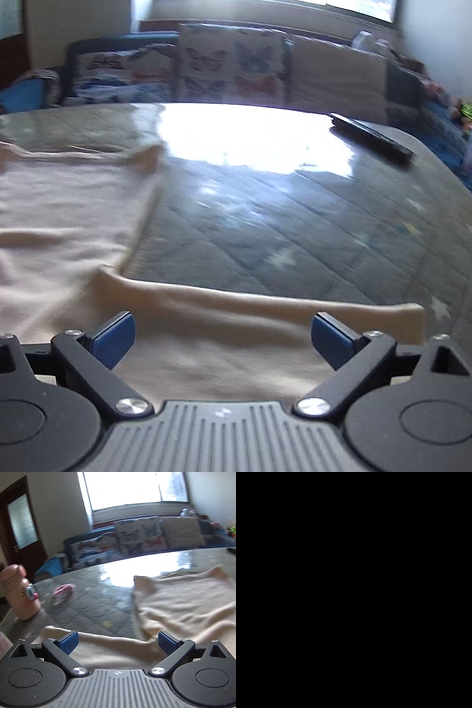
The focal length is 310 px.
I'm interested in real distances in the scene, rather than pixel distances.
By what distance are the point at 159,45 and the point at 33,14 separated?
1023 millimetres

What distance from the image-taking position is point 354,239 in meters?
0.272

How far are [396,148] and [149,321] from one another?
43.9 centimetres

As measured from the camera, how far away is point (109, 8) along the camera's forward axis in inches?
56.54

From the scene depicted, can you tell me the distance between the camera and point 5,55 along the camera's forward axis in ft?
5.276

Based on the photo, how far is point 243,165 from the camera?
0.357 meters

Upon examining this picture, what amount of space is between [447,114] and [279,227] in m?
1.841

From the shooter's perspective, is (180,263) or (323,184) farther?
(323,184)

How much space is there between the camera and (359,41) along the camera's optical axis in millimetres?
1601

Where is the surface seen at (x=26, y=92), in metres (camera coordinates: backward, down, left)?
(-1.189, -0.740, 1.055)

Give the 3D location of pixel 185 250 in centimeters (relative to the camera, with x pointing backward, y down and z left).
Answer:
(-24.3, 1.1, 4.0)

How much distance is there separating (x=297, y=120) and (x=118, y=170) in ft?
1.053

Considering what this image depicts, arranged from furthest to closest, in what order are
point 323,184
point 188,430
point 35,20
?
point 35,20 → point 323,184 → point 188,430

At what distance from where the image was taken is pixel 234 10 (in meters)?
1.942

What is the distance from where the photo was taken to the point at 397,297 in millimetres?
223

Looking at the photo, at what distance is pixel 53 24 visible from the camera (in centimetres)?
142.4

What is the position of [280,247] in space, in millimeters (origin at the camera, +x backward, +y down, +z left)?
(-255, 10, -37)

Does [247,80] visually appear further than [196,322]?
Yes

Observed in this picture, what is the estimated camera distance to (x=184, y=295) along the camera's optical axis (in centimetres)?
19.5

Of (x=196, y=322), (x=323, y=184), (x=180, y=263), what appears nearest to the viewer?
(x=196, y=322)

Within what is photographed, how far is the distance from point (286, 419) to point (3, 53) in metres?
2.815

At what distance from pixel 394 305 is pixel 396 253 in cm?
6.6

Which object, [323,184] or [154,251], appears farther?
[323,184]
